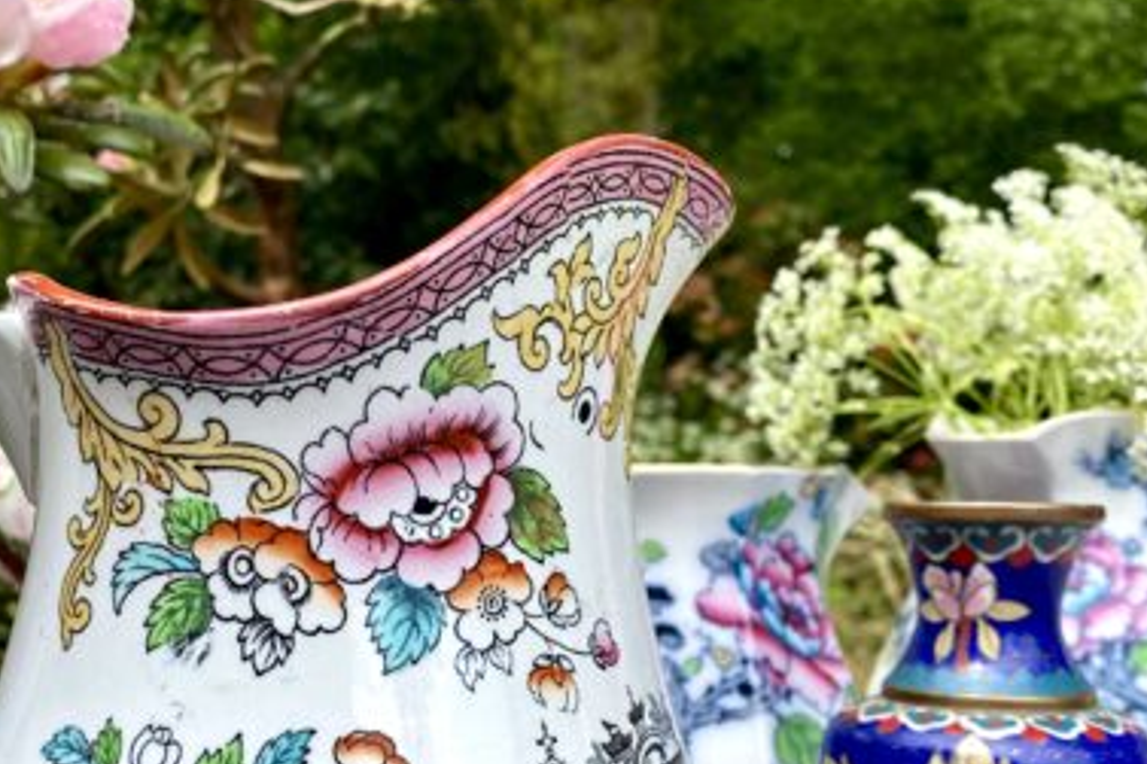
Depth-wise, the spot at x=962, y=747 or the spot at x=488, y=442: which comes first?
spot at x=488, y=442
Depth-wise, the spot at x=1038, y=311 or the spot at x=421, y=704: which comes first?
spot at x=421, y=704
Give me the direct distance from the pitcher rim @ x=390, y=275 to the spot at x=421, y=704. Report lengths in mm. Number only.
66
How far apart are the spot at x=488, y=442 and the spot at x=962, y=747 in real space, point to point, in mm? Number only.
171
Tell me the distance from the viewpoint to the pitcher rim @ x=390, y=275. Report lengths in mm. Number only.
366
